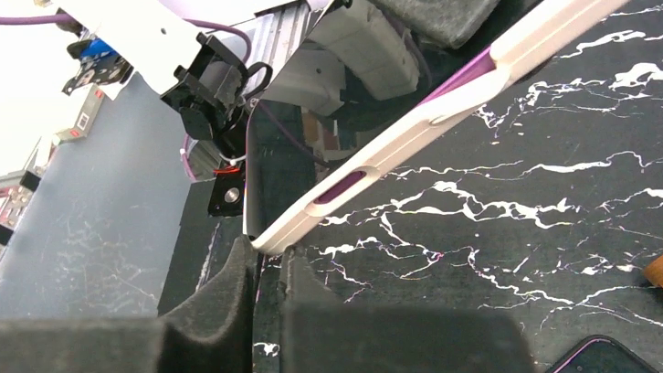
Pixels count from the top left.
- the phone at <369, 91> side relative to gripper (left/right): Right
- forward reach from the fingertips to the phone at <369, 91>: 0.007m
